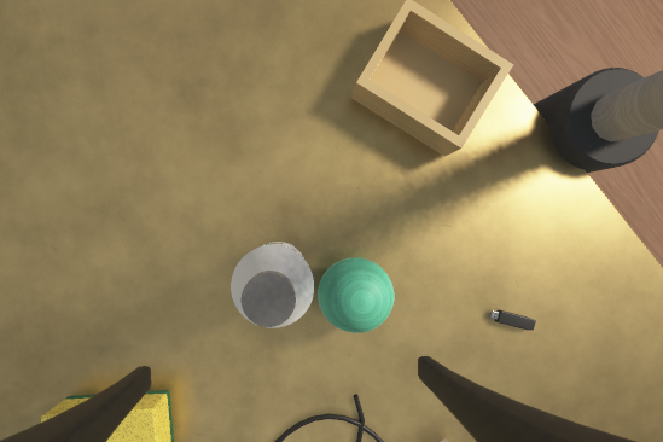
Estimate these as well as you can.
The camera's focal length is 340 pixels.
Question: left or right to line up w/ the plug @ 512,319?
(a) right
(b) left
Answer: a

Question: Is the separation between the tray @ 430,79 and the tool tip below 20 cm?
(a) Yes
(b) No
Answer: b

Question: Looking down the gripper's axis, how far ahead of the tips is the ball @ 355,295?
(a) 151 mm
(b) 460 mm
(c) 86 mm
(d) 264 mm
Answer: a

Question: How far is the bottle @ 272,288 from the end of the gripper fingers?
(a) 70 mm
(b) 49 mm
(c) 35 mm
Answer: a

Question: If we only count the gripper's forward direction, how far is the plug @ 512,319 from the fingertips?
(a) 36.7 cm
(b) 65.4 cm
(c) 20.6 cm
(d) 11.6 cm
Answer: c

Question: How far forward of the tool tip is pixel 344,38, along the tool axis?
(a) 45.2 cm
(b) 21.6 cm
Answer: b

